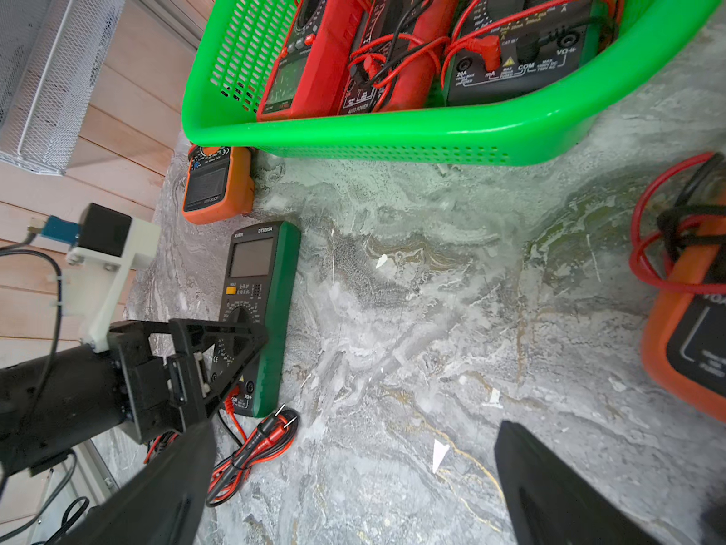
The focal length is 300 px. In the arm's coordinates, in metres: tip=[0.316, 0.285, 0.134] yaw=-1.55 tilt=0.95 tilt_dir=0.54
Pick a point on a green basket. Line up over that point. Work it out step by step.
Green basket: at (522, 131)
Spot straight below the gripper: (470, 410)
Error right in the image ≈ 0.056 m
Error up in the image ≈ 0.102 m
Image right, in the arm's axes = (cos(yaw), sin(yaw)) = (cos(-1.55), sin(-1.55)) = (0.021, -1.000)
Image up, in the arm's axes = (-sin(yaw), cos(yaw)) = (1.000, 0.021)
Move = error right · image right + error up · image up = 0.056 · (0.021, -1.000) + 0.102 · (1.000, 0.021) = (0.103, -0.054) m
New position = tip + move = (0.316, 0.285) + (0.103, -0.054) = (0.419, 0.231) m
Distance to move = √(0.103² + (-0.054)²) = 0.116 m
Lined up before moving (within 0.02 m)? 0.116 ≥ 0.02, so no
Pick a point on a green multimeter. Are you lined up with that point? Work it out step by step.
Green multimeter: at (264, 245)
Spot straight below the gripper: (470, 410)
Error right in the image ≈ -0.178 m
Error up in the image ≈ 0.135 m
Image right, in the arm's axes = (cos(yaw), sin(yaw)) = (cos(-1.55), sin(-1.55)) = (0.021, -1.000)
Image up, in the arm's axes = (-sin(yaw), cos(yaw)) = (1.000, 0.021)
Move = error right · image right + error up · image up = -0.178 · (0.021, -1.000) + 0.135 · (1.000, 0.021) = (0.131, 0.181) m
New position = tip + move = (0.316, 0.285) + (0.131, 0.181) = (0.447, 0.466) m
Distance to move = √(0.131² + 0.181²) = 0.223 m
Lined up (within 0.02 m)? 0.223 ≥ 0.02, so no
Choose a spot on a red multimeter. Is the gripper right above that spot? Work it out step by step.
Red multimeter: at (310, 71)
Spot straight below the gripper: (470, 410)
Error right in the image ≈ -0.086 m
Error up in the image ≈ 0.247 m
Image right, in the arm's axes = (cos(yaw), sin(yaw)) = (cos(-1.55), sin(-1.55)) = (0.021, -1.000)
Image up, in the arm's axes = (-sin(yaw), cos(yaw)) = (1.000, 0.021)
Move = error right · image right + error up · image up = -0.086 · (0.021, -1.000) + 0.247 · (1.000, 0.021) = (0.245, 0.091) m
New position = tip + move = (0.316, 0.285) + (0.245, 0.091) = (0.561, 0.376) m
Distance to move = √(0.245² + 0.091²) = 0.261 m
Lined up (within 0.02 m)? 0.261 ≥ 0.02, so no
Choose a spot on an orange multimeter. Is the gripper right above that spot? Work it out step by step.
Orange multimeter: at (219, 188)
Spot straight below the gripper: (470, 410)
Error right in the image ≈ -0.242 m
Error up in the image ≈ 0.206 m
Image right, in the arm's axes = (cos(yaw), sin(yaw)) = (cos(-1.55), sin(-1.55)) = (0.021, -1.000)
Image up, in the arm's axes = (-sin(yaw), cos(yaw)) = (1.000, 0.021)
Move = error right · image right + error up · image up = -0.242 · (0.021, -1.000) + 0.206 · (1.000, 0.021) = (0.201, 0.246) m
New position = tip + move = (0.316, 0.285) + (0.201, 0.246) = (0.517, 0.531) m
Distance to move = √(0.201² + 0.246²) = 0.318 m
Lined up (within 0.02 m)? 0.318 ≥ 0.02, so no
